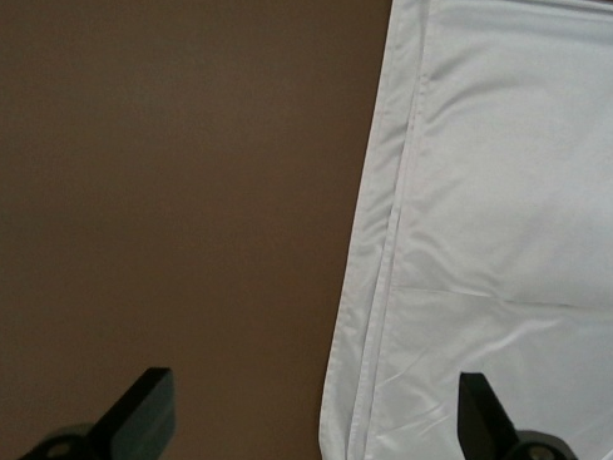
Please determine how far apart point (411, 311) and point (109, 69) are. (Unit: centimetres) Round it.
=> ~48 centimetres
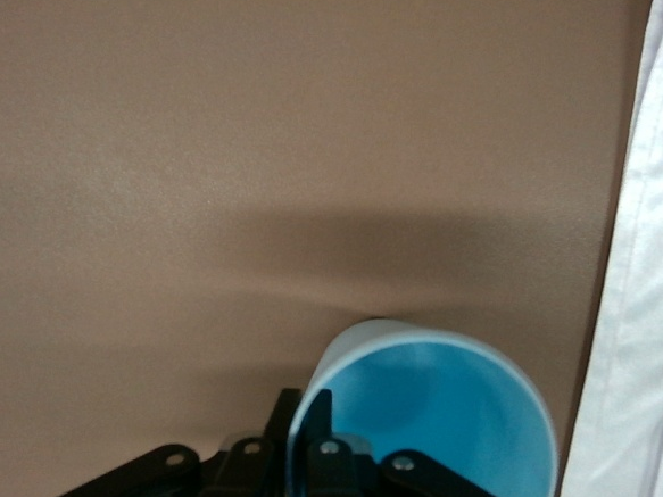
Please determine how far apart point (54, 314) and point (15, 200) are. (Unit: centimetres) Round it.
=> ~5 centimetres
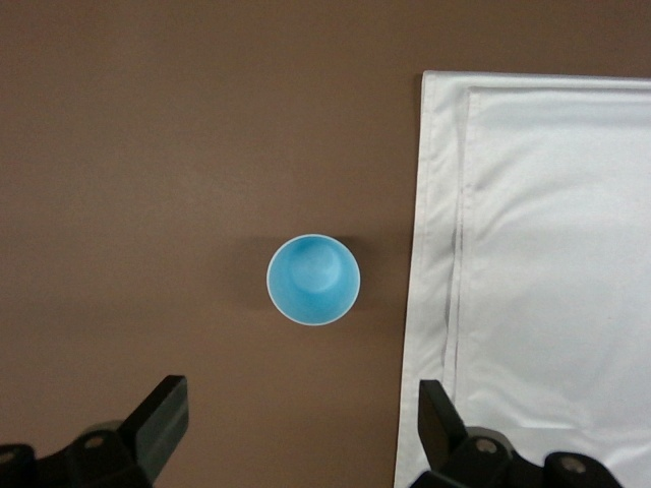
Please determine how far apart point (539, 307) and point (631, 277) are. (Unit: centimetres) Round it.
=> ~10 centimetres
